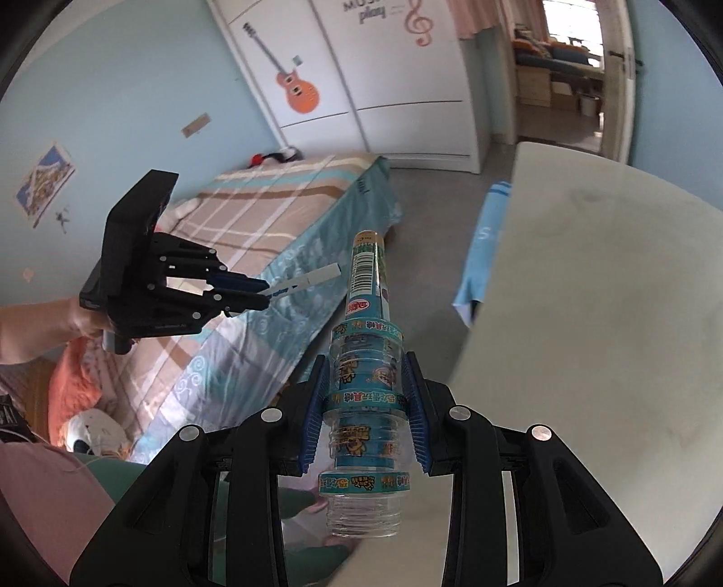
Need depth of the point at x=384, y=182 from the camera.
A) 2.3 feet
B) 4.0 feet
B)

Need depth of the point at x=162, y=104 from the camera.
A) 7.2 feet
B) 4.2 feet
B)

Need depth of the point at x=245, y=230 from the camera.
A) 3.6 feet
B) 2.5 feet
A)

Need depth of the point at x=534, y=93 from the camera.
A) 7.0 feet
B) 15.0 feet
A)

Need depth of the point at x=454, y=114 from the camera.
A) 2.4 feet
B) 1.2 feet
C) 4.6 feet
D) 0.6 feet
C)

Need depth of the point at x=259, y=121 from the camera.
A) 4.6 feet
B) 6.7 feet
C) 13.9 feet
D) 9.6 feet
B)

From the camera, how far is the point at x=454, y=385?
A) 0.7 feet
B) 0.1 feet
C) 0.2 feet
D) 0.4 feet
A)

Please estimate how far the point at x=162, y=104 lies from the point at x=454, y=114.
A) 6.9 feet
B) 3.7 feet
A)

